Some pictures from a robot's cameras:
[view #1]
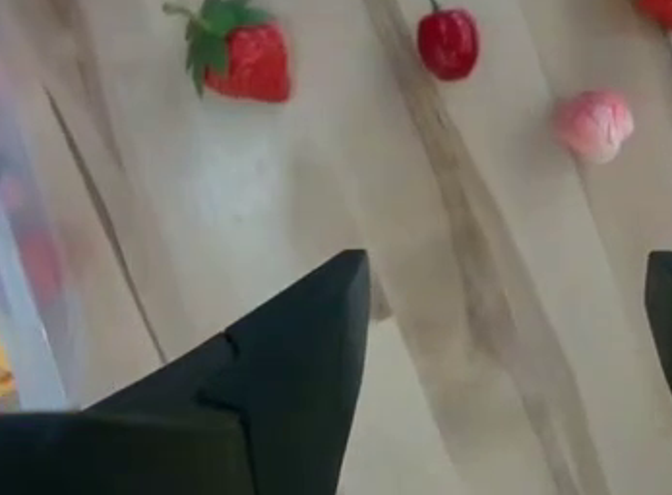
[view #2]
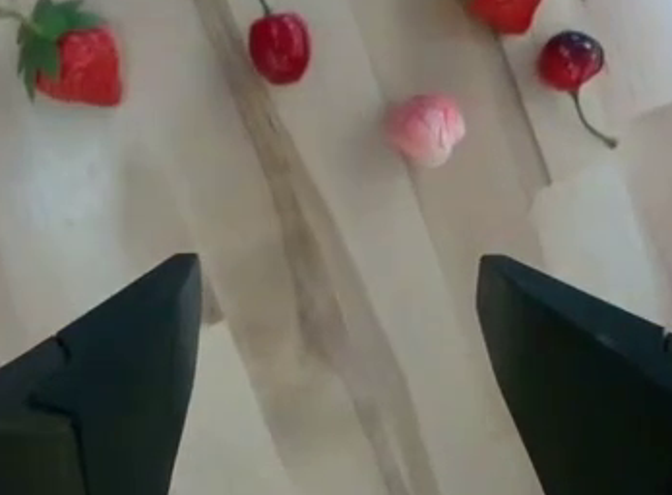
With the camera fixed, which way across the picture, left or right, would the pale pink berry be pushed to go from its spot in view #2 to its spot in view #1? right
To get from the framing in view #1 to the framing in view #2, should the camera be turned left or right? right
